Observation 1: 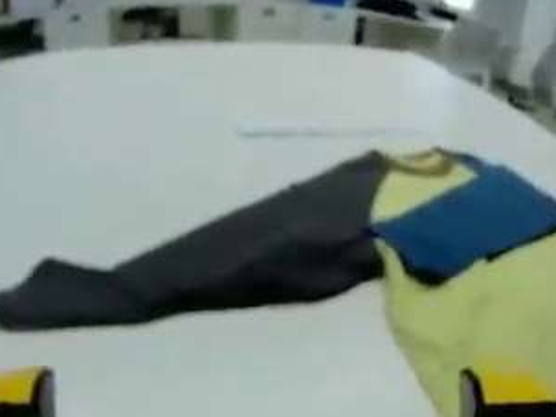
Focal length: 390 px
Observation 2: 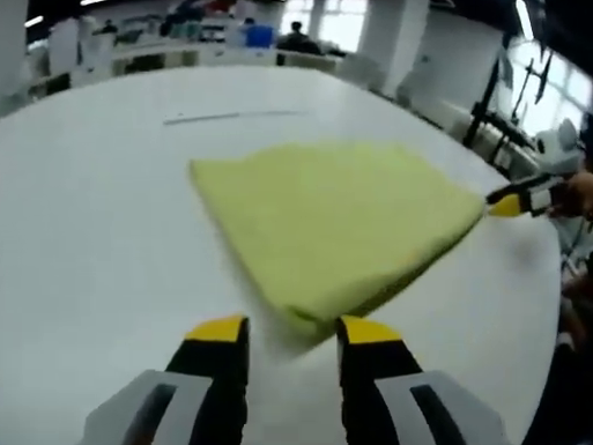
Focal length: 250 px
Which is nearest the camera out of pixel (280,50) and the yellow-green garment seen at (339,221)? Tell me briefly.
Going with the yellow-green garment seen at (339,221).

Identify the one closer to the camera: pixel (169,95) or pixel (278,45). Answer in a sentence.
Pixel (169,95) is nearer the lens.

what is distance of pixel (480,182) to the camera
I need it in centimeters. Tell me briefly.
Looks like 39.9 cm.

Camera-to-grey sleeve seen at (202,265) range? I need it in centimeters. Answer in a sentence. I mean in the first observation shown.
It's about 30.2 cm away.

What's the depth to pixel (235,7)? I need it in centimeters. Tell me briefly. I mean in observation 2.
Somewhere near 384.7 cm.

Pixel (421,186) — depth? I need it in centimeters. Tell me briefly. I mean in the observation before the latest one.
Approximately 43.9 cm.

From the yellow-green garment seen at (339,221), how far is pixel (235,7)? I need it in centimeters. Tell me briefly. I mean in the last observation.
Around 622.9 cm, point to point.

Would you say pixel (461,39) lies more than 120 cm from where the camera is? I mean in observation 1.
Yes

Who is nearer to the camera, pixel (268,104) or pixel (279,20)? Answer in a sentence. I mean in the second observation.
I'd say pixel (268,104).

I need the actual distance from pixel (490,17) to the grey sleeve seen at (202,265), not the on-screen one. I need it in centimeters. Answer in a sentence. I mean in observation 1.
That's roughly 498.4 cm.

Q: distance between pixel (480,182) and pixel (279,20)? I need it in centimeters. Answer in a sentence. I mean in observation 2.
That's roughly 659.3 cm.

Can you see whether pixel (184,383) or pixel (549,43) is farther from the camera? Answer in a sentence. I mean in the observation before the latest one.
It would be pixel (549,43).

